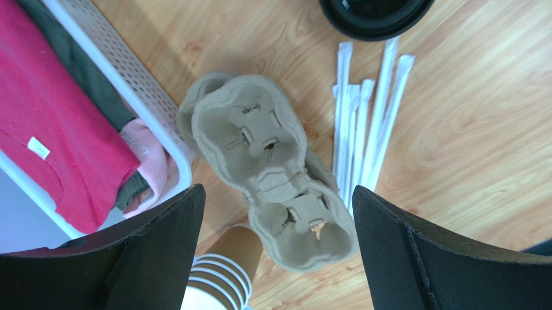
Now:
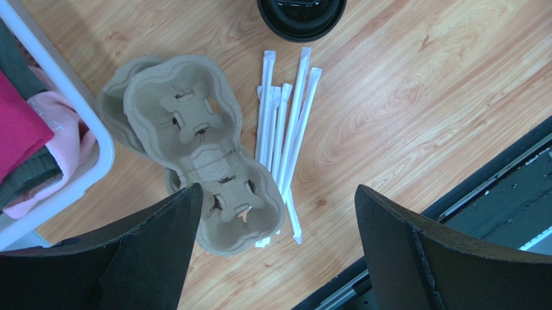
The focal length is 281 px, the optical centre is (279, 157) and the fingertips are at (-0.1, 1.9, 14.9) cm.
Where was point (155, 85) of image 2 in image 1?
[218, 109]
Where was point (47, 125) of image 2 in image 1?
[135, 155]
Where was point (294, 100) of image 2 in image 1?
[377, 98]
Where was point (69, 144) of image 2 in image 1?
[156, 165]
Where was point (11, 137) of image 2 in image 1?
[111, 170]
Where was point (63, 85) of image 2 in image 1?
[143, 115]
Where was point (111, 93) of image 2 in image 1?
[187, 111]
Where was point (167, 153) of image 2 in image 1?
[236, 174]
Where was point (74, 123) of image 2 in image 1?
[159, 145]
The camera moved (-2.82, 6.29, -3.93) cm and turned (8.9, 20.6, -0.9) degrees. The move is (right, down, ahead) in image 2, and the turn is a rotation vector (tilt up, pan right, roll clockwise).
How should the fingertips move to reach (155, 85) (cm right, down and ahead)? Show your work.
In image 1: (218, 109)
Lens distortion: small
With the camera's turn undone = (218, 109) rotated by (-8.9, -20.6, 0.9) degrees = (100, 148)
Parallax in y = 148 − 85 = 63 px
Pixels from centre = 148 − 157 = -9 px
Depth = (focal length × move down − pixels from centre × move ahead) ÷ parallax = (281 × 6.29 − (-9) × (-3.93)) ÷ 63 = (1767.49 − 35.37) ÷ 63 = 1732.12 ÷ 63 = 27.5 cm
Right of the camera ≈ -12.3 cm
Down from the camera ≈ -7.1 cm
Offset = (right, down, depth) − fingertips = (-12.3, -7.1, 27.5) − (-0.1, 1.9, 14.9) = (-12.2, -9.0, 12.6) cm
If I closed now, would that point be between the fingertips? no
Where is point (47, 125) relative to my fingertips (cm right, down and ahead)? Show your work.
In image 1: (135, 155)
Lens distortion: small
With the camera's turn undone = (135, 155) rotated by (-8.9, -20.6, 0.9) degrees = (-34, 202)
Parallax in x = -34 − 47 = -81 px
Pixels from centre = -34 − 279 = -313 px
Depth = (focal length × move right − pixels from centre × move ahead) ÷ parallax = (281 × (-2.82) − (-313) × (-3.93)) ÷ (-81) = (-792.42 − 1230.09) ÷ (-81) = -2022.51 ÷ (-81) = 25.0 cm
Right of the camera ≈ -21.0 cm
Down from the camera ≈ -2.9 cm
Offset = (right, down, depth) − fingertips = (-21.0, -2.9, 25.0) − (-0.1, 1.9, 14.9) = (-20.9, -4.8, 10.1) cm
If I closed now, would that point be between the fingertips? no
